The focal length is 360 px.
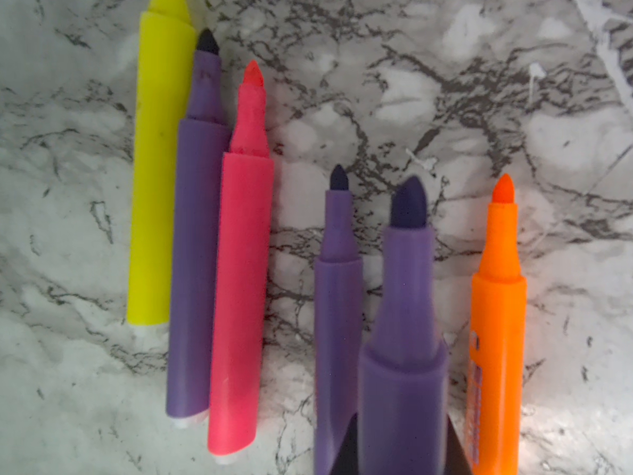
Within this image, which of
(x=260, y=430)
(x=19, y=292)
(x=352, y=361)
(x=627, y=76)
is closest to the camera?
(x=627, y=76)

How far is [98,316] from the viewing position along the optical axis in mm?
168

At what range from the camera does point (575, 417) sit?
94 mm

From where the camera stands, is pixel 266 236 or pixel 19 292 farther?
pixel 19 292

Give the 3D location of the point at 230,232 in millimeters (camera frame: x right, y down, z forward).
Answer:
(-25, -1, 119)

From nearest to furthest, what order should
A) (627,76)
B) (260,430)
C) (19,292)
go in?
1. (627,76)
2. (260,430)
3. (19,292)

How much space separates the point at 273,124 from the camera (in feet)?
0.400

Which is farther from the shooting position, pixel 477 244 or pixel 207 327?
pixel 207 327

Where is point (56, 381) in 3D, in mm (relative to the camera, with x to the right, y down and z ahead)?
(-108, 57, 183)

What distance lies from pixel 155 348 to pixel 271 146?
9.0 cm

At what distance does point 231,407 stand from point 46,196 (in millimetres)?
111

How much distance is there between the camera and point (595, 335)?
0.290 feet

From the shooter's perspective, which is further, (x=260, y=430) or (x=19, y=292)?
(x=19, y=292)

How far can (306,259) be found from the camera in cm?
12.5

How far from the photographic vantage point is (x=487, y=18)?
89 millimetres

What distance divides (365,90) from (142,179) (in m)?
0.076

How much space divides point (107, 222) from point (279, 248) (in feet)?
0.239

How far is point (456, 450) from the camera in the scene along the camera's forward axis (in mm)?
75

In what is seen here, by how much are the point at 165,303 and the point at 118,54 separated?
3.34 inches

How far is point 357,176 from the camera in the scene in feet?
0.369

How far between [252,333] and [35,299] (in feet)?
0.356

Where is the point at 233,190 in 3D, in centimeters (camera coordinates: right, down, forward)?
(-2.4, -1.4, 11.7)

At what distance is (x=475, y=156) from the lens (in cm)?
9.6
